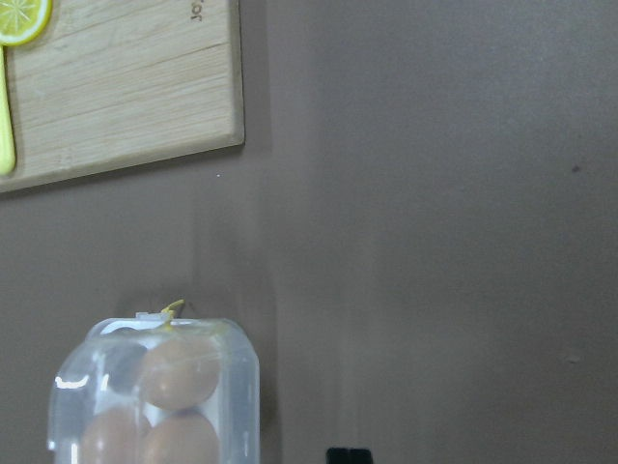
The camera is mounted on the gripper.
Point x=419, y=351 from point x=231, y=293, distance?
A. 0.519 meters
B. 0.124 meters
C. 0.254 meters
B.
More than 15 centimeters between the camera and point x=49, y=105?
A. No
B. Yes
B.
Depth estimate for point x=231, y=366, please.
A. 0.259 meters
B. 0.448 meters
A.
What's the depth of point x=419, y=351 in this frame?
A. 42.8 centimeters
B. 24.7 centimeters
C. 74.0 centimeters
B.
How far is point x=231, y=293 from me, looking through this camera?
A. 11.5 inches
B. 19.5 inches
A.
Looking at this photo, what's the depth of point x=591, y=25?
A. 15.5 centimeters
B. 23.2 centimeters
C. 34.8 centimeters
B.
